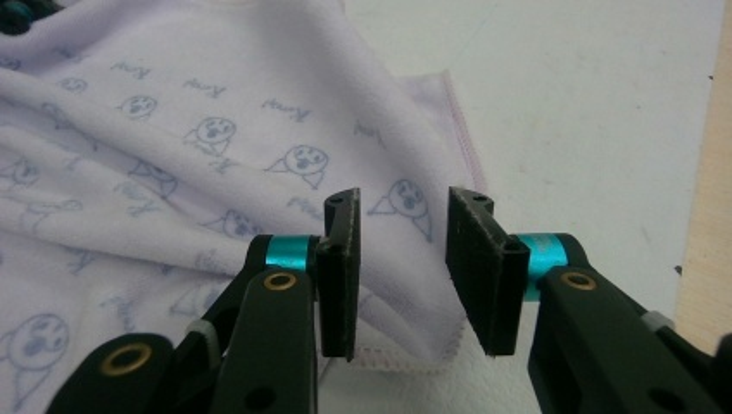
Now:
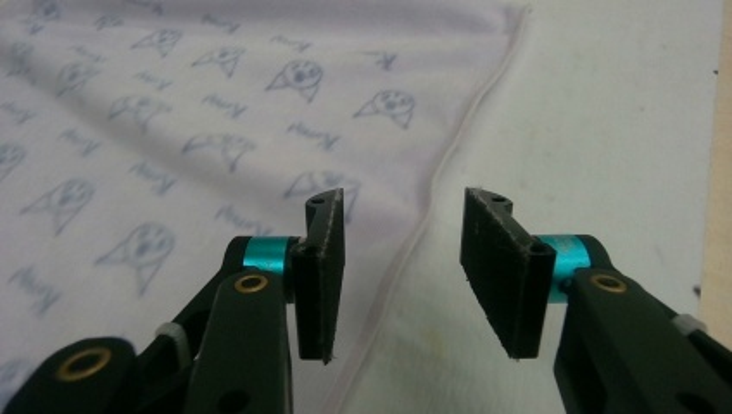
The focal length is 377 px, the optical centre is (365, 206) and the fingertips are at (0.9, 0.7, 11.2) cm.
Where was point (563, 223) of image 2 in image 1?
[557, 205]
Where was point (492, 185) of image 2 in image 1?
[495, 169]
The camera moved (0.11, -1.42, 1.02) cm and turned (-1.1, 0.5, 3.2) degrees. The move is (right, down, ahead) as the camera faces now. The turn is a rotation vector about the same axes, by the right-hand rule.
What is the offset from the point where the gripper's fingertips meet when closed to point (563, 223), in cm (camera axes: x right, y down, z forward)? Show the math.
Match in image 1: (557, 205)
Lens distortion: small
With the camera's turn undone = (557, 205) rotated by (1.1, -0.5, -3.2) degrees = (552, 187)
Parallax in y = 187 - 223 = -36 px
Pixels from centre = 187 - 206 = -19 px
Depth = (focal length · move down - pixels from centre · move ahead) / parallax = (377 · (-1.42) - (-19) · 1.02) / (-36) = (-535.34 - (-19.38)) / (-36) = -515.96 / (-36) = 14.3 cm
Right of the camera = (x - centre x) · depth / focal length = (563 - 365) · 14.3 / 377 = 7.5 cm
Down from the camera = (y - centre y) · depth / focal length = (223 - 206) · 14.3 / 377 = 0.6 cm
Offset = (right, down, depth) - fingertips = (7.5, 0.6, 14.3) - (0.9, 0.7, 11.2) = (6.6, -0.1, 3.1) cm
Is that point where the fingertips would close? no
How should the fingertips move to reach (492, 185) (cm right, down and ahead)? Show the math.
Match in image 1: (495, 169)
Lens distortion: small
With the camera's turn undone = (495, 169) rotated by (1.1, -0.5, -3.2) degrees = (489, 155)
Parallax in y = 155 - 185 = -30 px
Pixels from centre = 155 - 206 = -51 px
Depth = (focal length · move down - pixels from centre · move ahead) / parallax = (377 · (-1.42) - (-51) · 1.02) / (-30) = (-535.34 - (-52.02)) / (-30) = -483.32 / (-30) = 16.1 cm
Right of the camera = (x - centre x) · depth / focal length = (492 - 365) · 16.1 / 377 = 5.4 cm
Down from the camera = (y - centre y) · depth / focal length = (185 - 206) · 16.1 / 377 = -0.9 cm
Offset = (right, down, depth) - fingertips = (5.4, -0.9, 16.1) - (0.9, 0.7, 11.2) = (4.5, -1.6, 4.9) cm
Is that point where the fingertips would close? no
